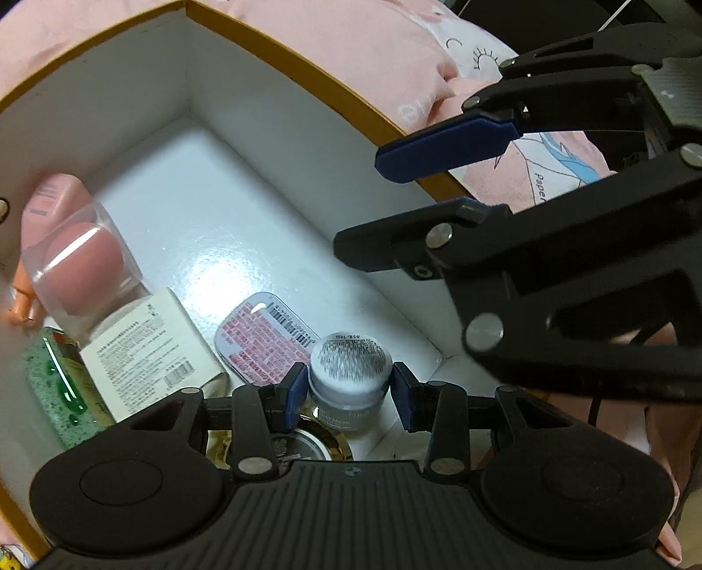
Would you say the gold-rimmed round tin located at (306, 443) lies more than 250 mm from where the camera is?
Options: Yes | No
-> No
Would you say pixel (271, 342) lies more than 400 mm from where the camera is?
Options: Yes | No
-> No
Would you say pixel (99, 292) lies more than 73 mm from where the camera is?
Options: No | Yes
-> Yes
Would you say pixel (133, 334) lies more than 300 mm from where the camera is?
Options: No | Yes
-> No
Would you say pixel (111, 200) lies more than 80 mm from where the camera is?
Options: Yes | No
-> Yes
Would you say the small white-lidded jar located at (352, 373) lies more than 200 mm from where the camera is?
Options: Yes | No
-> No
